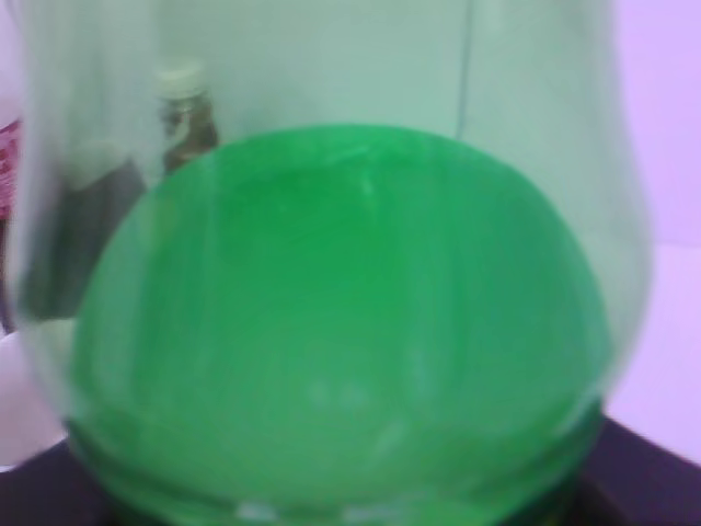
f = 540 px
Compute the depth of point (x=644, y=376) in camera coordinates. Tell me briefly.

The range from the camera to point (x=644, y=376) is 30.5 cm.

